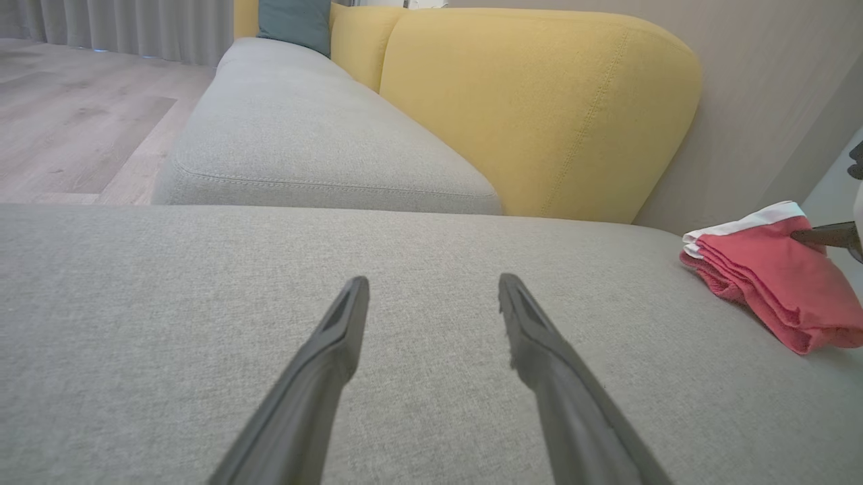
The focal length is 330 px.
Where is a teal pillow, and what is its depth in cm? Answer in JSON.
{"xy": [294, 24], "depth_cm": 211.2}
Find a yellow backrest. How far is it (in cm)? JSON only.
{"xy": [540, 102], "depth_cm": 61.8}
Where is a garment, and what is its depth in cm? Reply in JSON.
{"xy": [776, 283], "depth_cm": 32.5}
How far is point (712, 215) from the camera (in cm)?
64.2
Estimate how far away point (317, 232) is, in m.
0.280
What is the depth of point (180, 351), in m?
0.152
